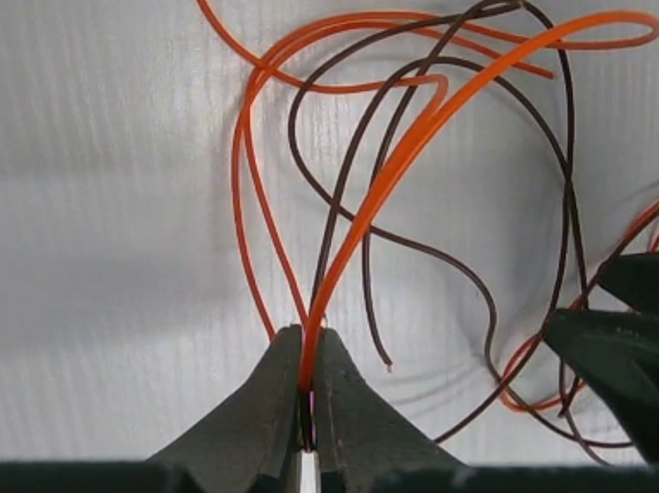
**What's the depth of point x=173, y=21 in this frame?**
Approximately 17.0cm.

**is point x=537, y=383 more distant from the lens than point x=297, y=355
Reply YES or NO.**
YES.

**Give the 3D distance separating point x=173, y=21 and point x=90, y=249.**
Approximately 6.2cm.

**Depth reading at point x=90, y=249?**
Approximately 17.6cm.

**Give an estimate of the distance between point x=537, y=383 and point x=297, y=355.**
Approximately 13.5cm.

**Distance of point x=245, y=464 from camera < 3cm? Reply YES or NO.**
NO.

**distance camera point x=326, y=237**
Approximately 19.4cm.

